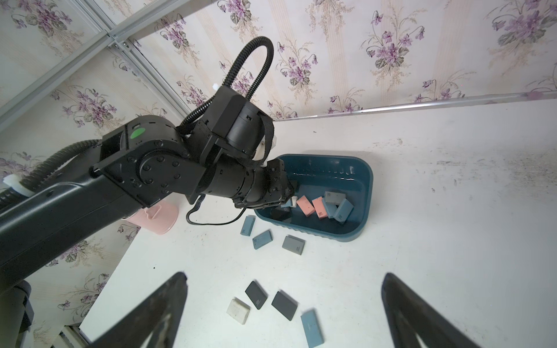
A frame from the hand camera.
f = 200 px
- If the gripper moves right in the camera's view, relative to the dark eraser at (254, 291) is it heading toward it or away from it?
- away from it
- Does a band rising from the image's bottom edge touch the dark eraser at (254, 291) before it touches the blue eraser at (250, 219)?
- yes
